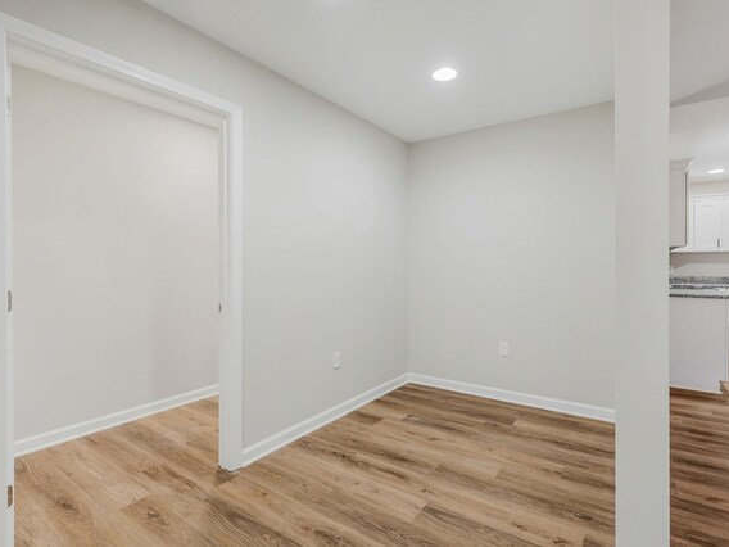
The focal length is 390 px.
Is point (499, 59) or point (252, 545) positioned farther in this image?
point (499, 59)

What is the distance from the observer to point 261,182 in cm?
253

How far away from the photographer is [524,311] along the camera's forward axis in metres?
3.41

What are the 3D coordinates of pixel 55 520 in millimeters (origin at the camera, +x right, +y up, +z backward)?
(-1469, -1178, -1902)

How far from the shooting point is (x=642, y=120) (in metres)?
1.28

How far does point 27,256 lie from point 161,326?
1.05m

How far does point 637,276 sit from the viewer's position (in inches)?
51.1

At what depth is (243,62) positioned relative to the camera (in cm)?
243

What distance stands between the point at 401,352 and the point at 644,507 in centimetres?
279

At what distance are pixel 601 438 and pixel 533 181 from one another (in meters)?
2.06

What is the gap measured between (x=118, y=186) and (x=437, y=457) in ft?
10.1

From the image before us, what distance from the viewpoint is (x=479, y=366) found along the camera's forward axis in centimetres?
365

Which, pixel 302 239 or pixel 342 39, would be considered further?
pixel 302 239

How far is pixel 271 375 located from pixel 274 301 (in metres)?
0.49

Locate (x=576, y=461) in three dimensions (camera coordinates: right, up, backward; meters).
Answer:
(1.32, -1.17, -2.40)

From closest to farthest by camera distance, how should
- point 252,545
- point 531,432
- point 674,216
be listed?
1. point 252,545
2. point 531,432
3. point 674,216

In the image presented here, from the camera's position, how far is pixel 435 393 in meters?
3.74

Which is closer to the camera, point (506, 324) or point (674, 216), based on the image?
point (506, 324)

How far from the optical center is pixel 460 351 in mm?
3758

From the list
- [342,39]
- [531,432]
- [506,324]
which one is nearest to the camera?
[342,39]

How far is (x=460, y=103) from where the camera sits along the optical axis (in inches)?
121

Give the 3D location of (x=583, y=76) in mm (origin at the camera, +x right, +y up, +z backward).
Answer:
(1472, 1323, -2599)

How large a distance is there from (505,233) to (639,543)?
2.58 m
